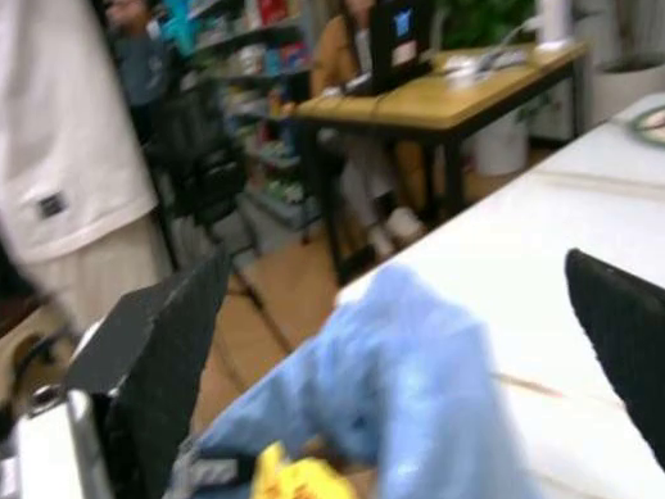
Now find how far the spot at pixel 556,368 is from the spot at pixel 357,73.
a: 3.71m
b: 2.00m
b
Estimate how far from the lens the spot at pixel 556,368 is.
a: 0.38m
b: 0.17m
c: 0.81m
a
From where this photo was taken, how far away is the spot at pixel 280,311?
a: 4.50m
b: 9.11m
c: 18.41m
d: 2.23m
d
Give the depth of the spot at pixel 496,149 relative to the camera.
a: 1.86m
b: 2.72m
b
Estimate the camera's range to the spot at pixel 281,417.
a: 0.14m
b: 0.30m
c: 0.20m
d: 0.09m
b
How far does the camera sit from the spot at pixel 356,73?
a: 2.22m
b: 1.07m
c: 4.61m
d: 9.56m
a
From this vantage point, how far off is the spot at pixel 357,73?
a: 2.22m
b: 3.83m
a
